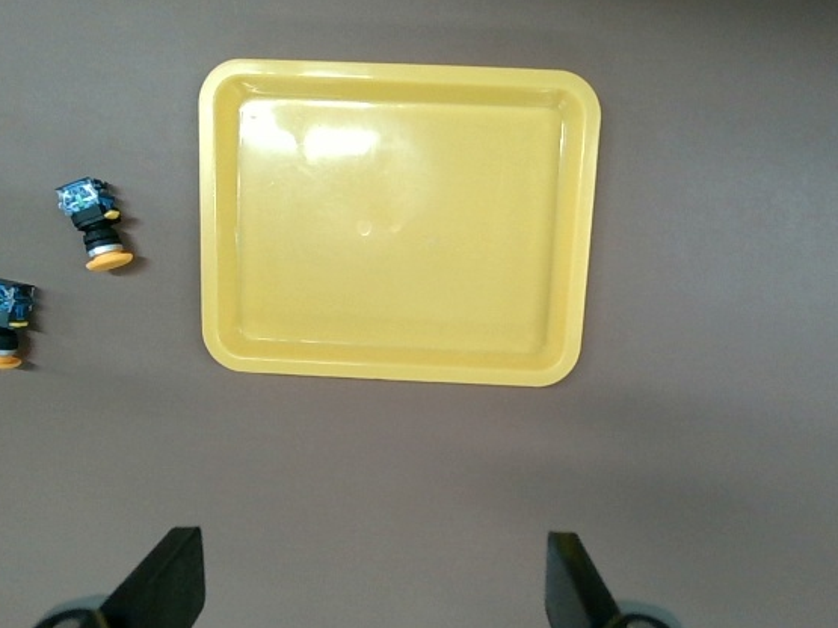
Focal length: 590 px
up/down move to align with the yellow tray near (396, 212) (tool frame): Up: 124 millimeters.
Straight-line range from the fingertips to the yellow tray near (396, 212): 398 millimeters.
